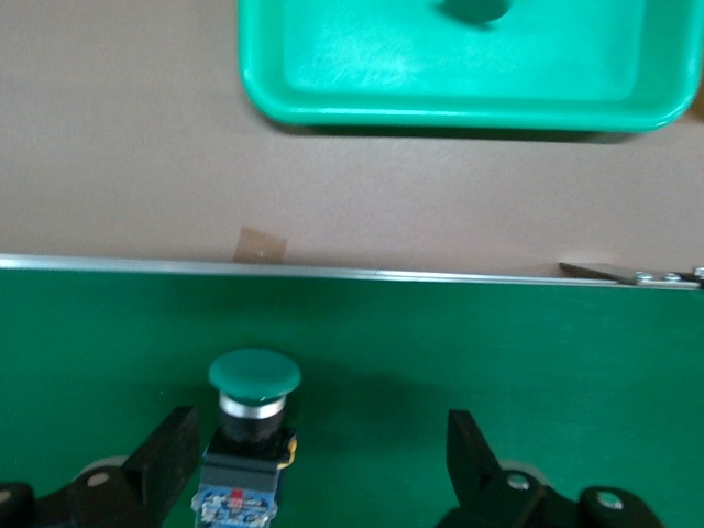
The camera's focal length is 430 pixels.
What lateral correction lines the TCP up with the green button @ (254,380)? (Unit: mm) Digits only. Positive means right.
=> -33
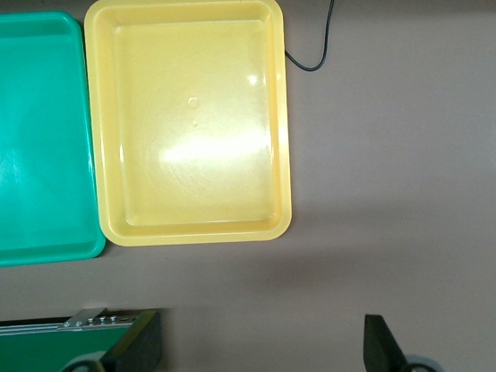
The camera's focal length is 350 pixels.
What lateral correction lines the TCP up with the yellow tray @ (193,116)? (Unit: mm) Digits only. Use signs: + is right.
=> -121
